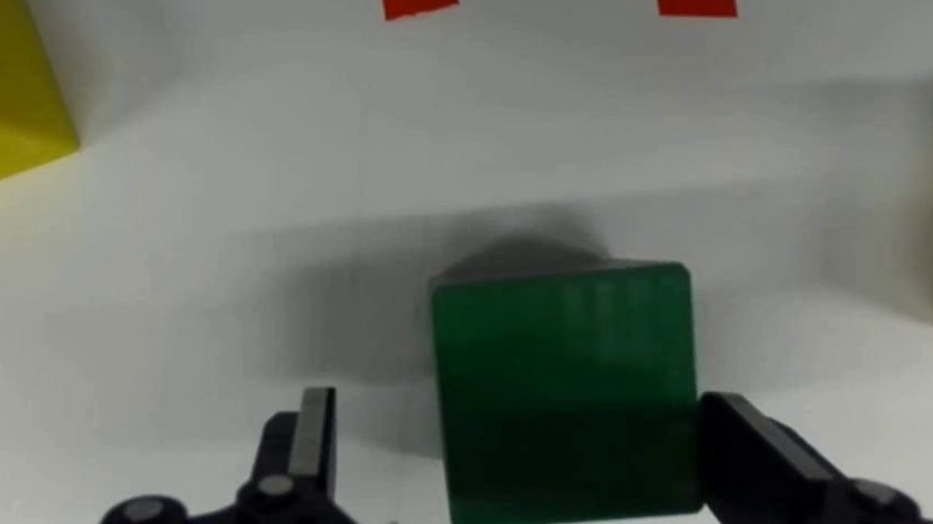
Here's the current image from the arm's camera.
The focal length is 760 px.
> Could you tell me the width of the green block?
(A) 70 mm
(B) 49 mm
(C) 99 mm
B
